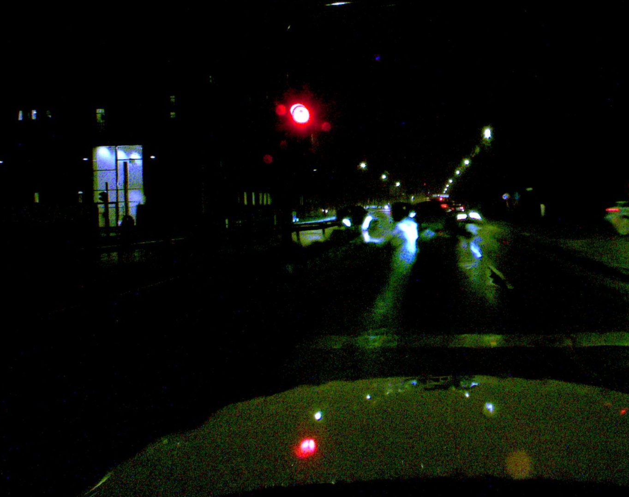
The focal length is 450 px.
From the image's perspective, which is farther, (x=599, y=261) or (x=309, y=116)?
(x=599, y=261)

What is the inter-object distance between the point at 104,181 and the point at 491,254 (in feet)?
86.5

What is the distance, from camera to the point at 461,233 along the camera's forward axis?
70.4ft

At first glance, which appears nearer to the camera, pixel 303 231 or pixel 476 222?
pixel 303 231

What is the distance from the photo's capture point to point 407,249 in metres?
15.3

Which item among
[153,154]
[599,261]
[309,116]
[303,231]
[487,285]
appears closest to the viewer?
[487,285]

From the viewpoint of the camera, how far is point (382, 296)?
7.77 m

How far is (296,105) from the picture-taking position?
29.6ft

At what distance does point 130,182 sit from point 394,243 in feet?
67.8

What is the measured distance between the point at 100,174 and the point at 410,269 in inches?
1040

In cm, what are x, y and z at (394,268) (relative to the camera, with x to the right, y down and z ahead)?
(204, 52, 1125)

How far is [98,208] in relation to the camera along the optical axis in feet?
123

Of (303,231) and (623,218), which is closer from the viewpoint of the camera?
(303,231)

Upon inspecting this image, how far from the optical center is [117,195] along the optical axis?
32270mm

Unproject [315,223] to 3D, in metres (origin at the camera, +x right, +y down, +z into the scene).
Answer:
(0.18, -0.99, 18.84)

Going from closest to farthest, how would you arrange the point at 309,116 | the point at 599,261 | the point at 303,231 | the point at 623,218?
the point at 309,116 → the point at 599,261 → the point at 303,231 → the point at 623,218

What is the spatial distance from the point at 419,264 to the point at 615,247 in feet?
24.1

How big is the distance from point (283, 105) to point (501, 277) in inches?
222

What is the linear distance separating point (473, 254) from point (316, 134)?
6.62 metres

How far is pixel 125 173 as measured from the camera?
32378 millimetres

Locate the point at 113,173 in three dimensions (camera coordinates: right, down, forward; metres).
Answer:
(-11.99, -4.76, 32.03)

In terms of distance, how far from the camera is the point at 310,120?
354 inches

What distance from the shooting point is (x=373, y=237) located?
1797 centimetres
